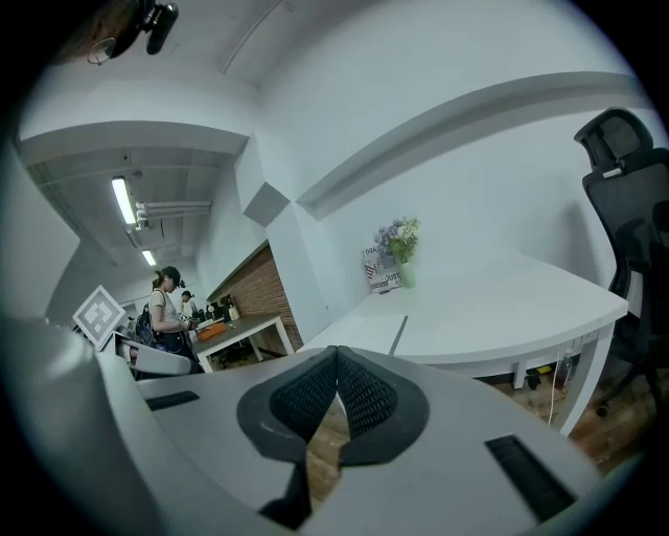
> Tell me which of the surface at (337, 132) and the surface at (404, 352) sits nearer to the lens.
surface at (404, 352)
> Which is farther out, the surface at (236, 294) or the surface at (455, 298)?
surface at (236, 294)
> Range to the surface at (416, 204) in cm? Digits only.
71.6
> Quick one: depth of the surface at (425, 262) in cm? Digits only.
74.6
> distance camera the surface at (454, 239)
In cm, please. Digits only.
64.5
